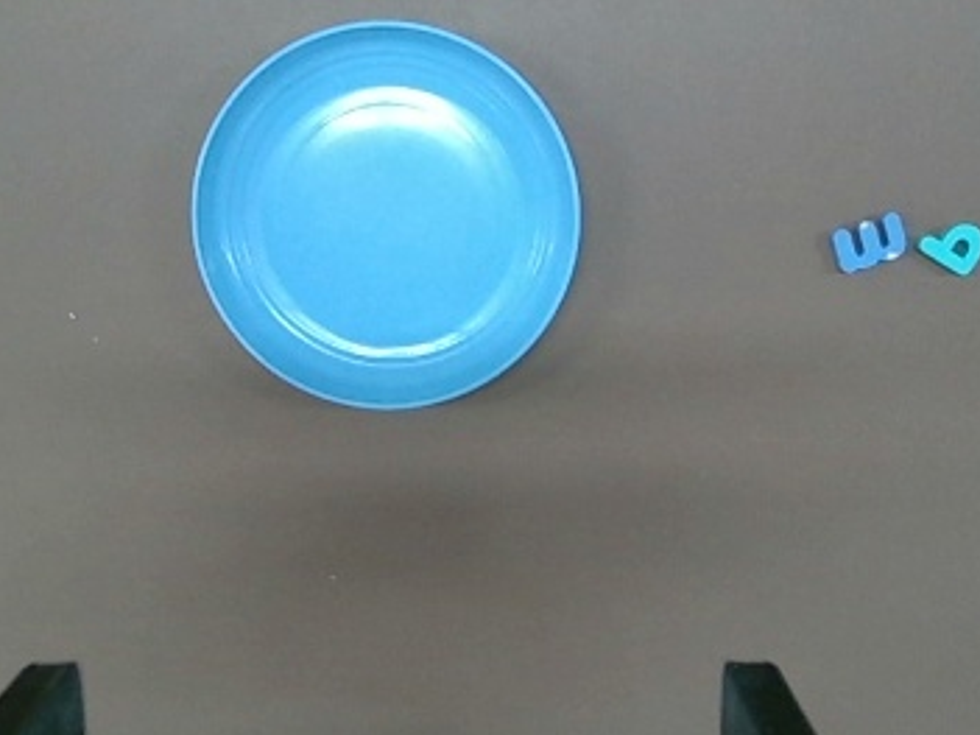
Measured left/right from the fingertips, the blue plate at (383, 183) sits 38 millimetres left.
Looking down the gripper's axis, the fingertips are behind the blue plate at (383, 183) by 406 millimetres.
In the camera picture, the vertical way to aim at the blue plate at (383, 183) is up.
